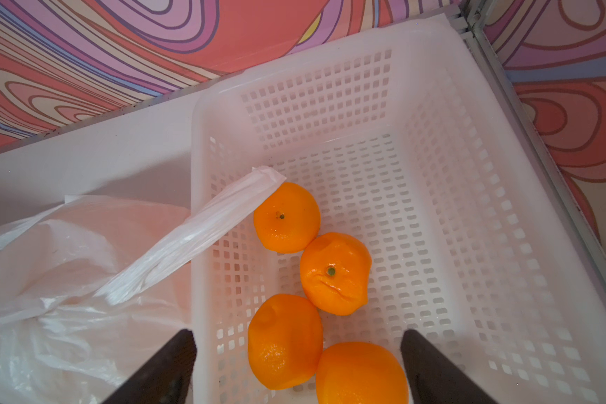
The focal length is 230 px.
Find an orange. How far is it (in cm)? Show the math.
Position in the image: (334, 265)
Edges: (299, 269), (368, 277)
Apparent size = √((368 - 299)² + (277 - 269)²) = 69 px
Real size ≈ 6.6 cm
Distance = focal length · real size / apparent size = 230 · 6.6 / 69 = 22.0 cm
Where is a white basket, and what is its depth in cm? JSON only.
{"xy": [372, 115], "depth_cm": 30.1}
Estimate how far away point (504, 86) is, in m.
0.34
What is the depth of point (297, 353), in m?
0.20
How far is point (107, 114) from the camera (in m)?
0.47
